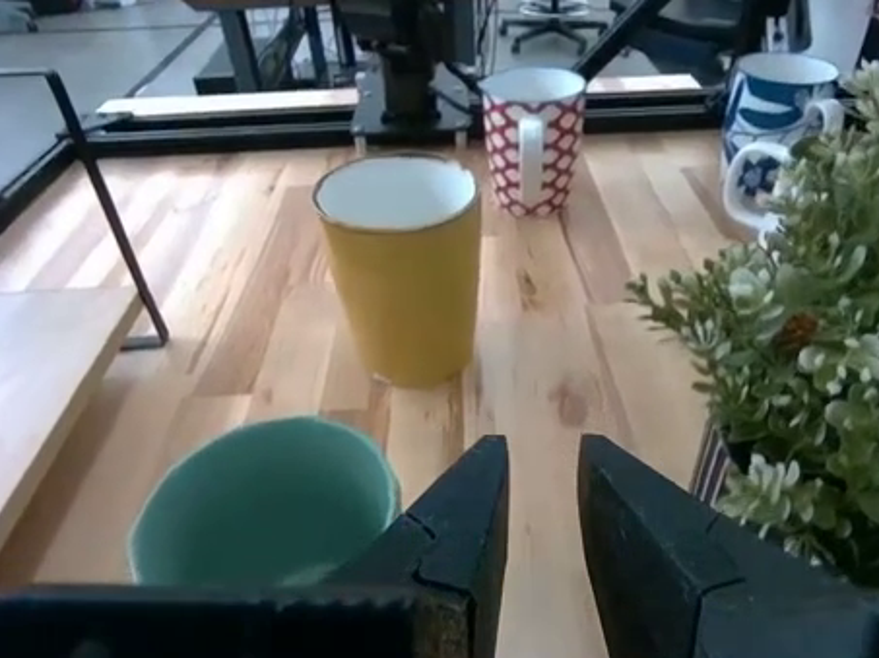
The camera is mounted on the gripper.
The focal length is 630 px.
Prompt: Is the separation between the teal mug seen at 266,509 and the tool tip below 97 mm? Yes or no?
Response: no

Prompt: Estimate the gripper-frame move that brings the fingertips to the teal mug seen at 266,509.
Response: left 102 mm, down 89 mm and forward 120 mm

